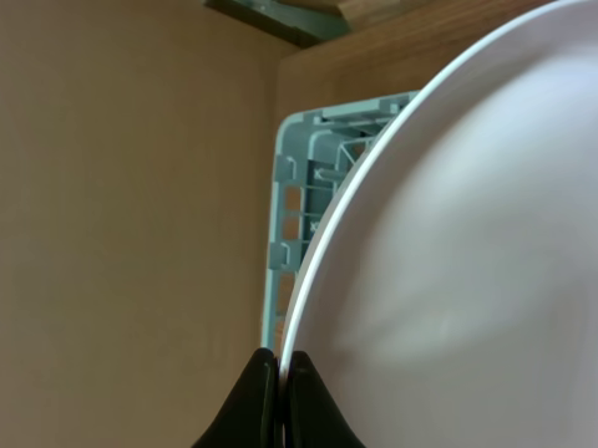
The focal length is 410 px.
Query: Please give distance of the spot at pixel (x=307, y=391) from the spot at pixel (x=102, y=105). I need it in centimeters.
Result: 49.8
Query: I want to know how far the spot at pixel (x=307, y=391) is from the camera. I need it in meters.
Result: 0.071
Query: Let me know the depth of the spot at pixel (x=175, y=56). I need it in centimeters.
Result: 53.0
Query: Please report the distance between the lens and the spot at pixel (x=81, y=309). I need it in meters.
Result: 0.463
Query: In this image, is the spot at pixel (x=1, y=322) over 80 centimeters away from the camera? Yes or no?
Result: No.
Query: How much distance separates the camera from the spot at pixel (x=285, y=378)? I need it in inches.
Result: 3.2
